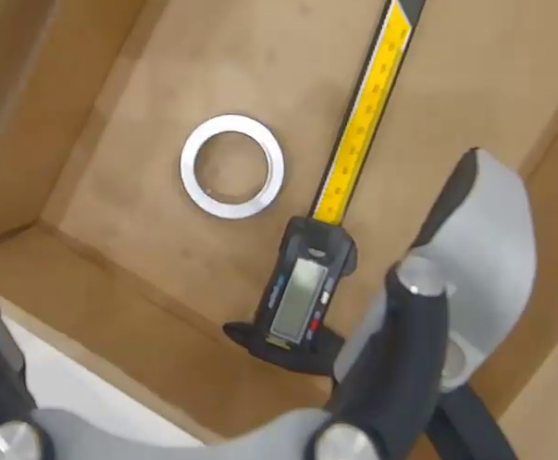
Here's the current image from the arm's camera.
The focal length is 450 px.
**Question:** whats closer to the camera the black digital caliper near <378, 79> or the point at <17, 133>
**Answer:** The point at <17, 133>.

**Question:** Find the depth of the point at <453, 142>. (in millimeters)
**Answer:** 221 millimeters.

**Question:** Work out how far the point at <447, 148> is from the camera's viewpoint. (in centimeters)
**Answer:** 22.2 centimeters.

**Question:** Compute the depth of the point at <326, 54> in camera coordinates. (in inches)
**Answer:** 8.2 inches.

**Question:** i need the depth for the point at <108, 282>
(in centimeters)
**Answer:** 22.0 centimeters.

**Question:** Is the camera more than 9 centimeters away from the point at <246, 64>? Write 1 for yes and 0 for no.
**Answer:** 1

